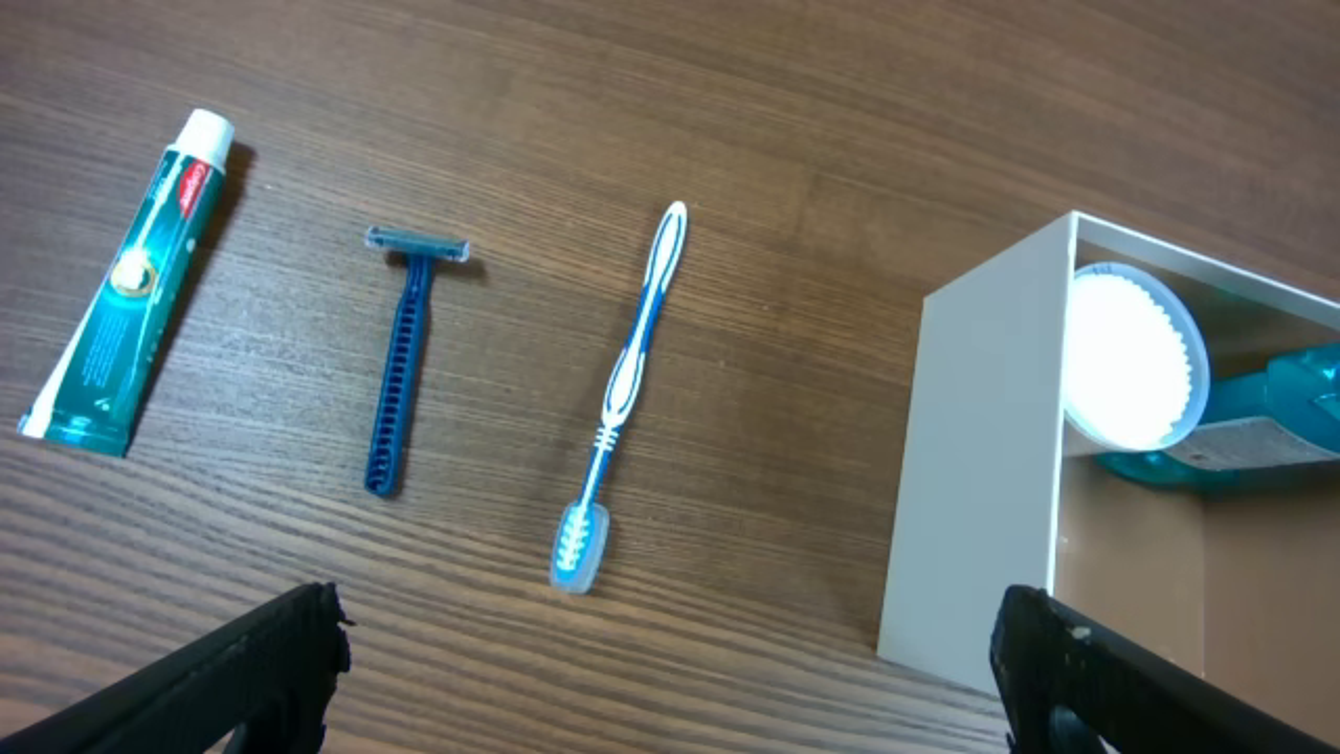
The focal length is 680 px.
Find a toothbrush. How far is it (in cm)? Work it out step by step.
Location: (627, 398)
Endpoints: (568, 591), (666, 209)
Span in pixels = √((666 - 568)² + (591 - 209)²) = 394 px
Physical span ≈ 18.2 cm
Depth = focal length × physical span / span in pixels = 680 × 18.2 / 394 = 31.4 cm
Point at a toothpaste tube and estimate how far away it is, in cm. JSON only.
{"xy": [128, 283], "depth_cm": 26.4}
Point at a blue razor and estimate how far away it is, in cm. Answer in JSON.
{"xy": [403, 359], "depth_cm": 28.8}
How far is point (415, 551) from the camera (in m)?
0.279
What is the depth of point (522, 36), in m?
0.345
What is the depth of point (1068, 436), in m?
0.279
